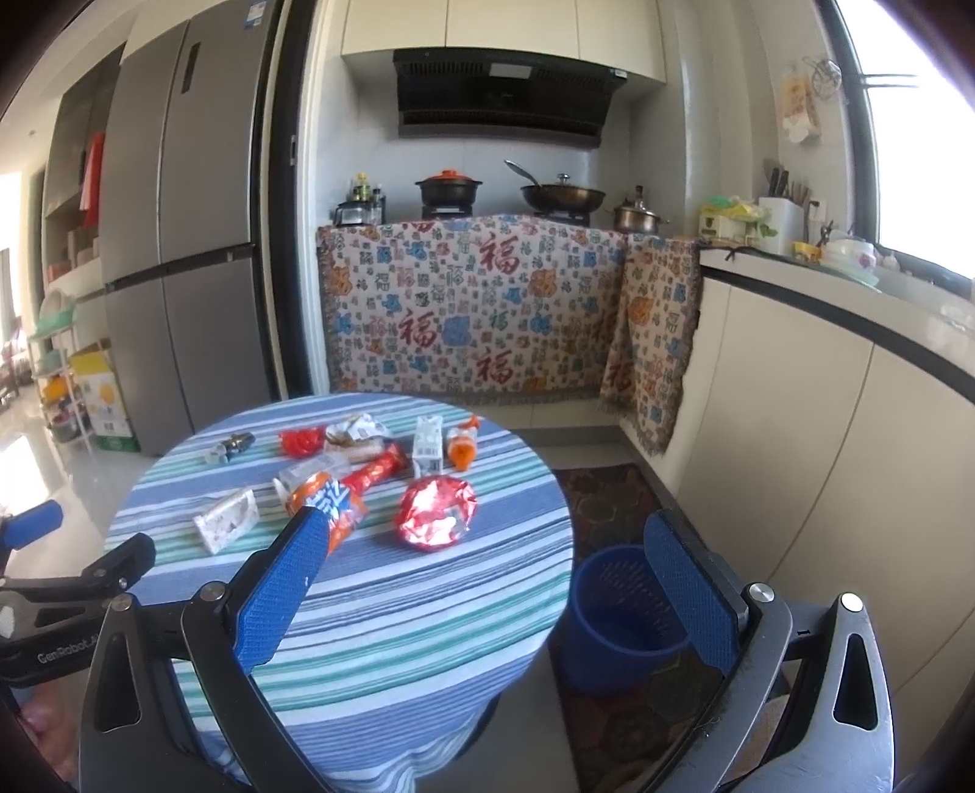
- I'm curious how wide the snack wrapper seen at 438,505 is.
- About 78 millimeters, judging by the image.
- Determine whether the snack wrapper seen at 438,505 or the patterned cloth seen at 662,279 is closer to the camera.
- Going with the snack wrapper.
